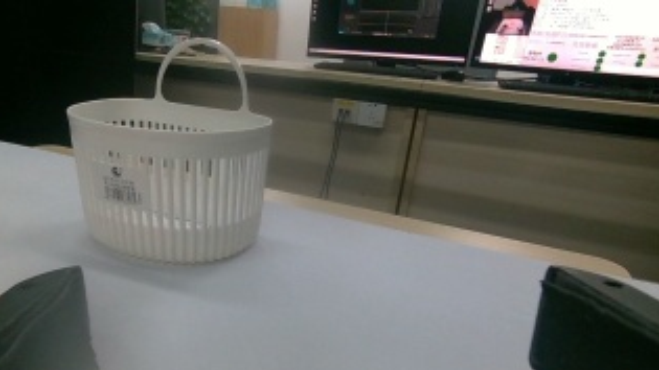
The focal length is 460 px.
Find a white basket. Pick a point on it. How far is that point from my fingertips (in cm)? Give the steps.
Where the fingertips would meet: at (305, 276), depth: about 11.2 cm
White basket: at (170, 155), depth: about 29.9 cm
Forward = object depth - fingertip depth = 29.9 - 11.2 = 18.7 cm
Right of the fingertips: about -7.4 cm
Down from the fingertips: about -6.8 cm
Distance = sqrt(forward^2 + right^2 + down^2) = sqrt(18.7^2 + (-7.4)^2 + (-6.8)^2) = 21.2 cm
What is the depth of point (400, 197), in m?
1.528
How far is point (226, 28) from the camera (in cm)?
399.9
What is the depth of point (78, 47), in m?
1.317
